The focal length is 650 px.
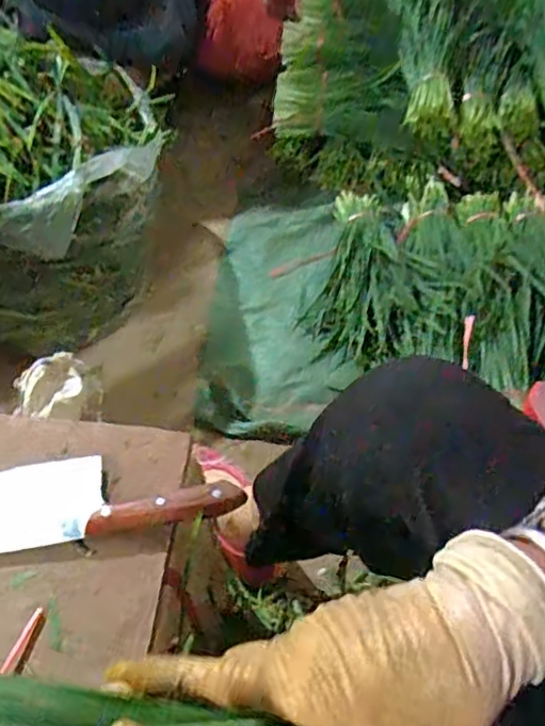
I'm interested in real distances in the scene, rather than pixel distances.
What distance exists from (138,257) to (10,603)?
794mm

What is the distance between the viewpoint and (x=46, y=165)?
93.5cm

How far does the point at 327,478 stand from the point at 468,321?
0.602 m

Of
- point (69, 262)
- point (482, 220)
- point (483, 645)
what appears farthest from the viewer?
point (482, 220)

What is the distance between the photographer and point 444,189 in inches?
57.47

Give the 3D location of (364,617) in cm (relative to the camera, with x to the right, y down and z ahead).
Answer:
(4.0, 11.1, 27.8)

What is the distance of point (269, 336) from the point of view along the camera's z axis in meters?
1.167

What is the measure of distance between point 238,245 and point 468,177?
53.7cm

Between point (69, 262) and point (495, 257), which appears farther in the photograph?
point (495, 257)

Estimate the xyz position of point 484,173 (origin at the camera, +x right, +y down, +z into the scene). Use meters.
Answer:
(0.459, -0.409, 1.495)

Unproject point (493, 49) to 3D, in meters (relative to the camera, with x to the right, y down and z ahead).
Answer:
(0.512, -0.729, 1.635)

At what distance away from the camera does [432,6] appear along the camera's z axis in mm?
1699

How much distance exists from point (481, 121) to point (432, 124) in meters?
0.105

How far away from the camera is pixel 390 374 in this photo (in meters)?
0.497

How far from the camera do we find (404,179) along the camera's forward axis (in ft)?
4.786

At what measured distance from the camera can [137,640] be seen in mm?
430

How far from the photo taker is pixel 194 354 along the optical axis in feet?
3.829

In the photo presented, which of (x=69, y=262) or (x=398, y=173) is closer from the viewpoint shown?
(x=69, y=262)

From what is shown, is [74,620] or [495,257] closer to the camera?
[74,620]

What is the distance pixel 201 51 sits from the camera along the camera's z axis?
54.14 inches

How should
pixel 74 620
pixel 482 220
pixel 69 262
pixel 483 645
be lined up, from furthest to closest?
pixel 482 220 > pixel 69 262 > pixel 74 620 > pixel 483 645

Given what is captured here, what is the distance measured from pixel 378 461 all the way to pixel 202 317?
713 mm

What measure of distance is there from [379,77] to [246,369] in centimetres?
78.0
